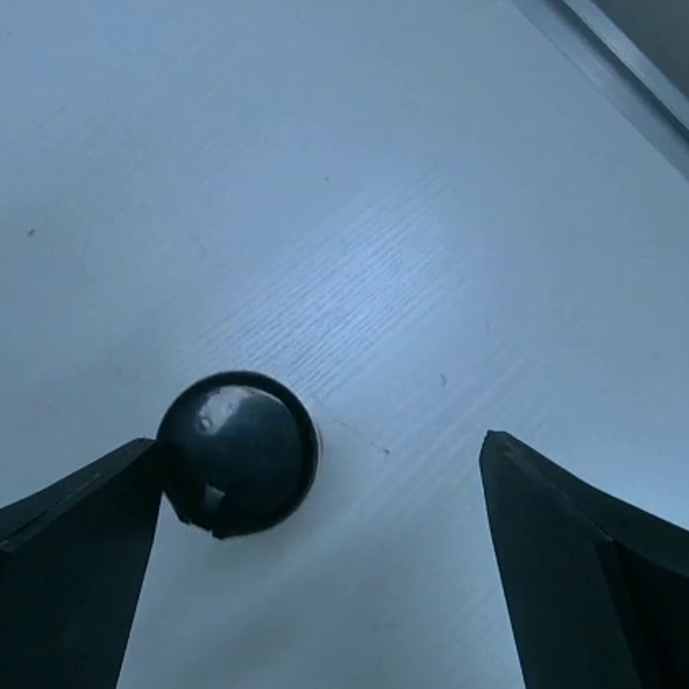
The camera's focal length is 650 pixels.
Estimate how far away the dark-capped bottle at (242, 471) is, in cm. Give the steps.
True span ~ 4.1 cm
Endpoints: (224, 372), (254, 532)
Span in pixels = sqrt((254 - 224)**2 + (532 - 372)**2) = 163 px
Distance from the camera = focal length * true span / span in pixels = 650 * 4.1 / 163 = 16.3 cm
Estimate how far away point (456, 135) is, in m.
0.283
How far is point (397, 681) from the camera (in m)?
0.254
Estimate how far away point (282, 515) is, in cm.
16.2
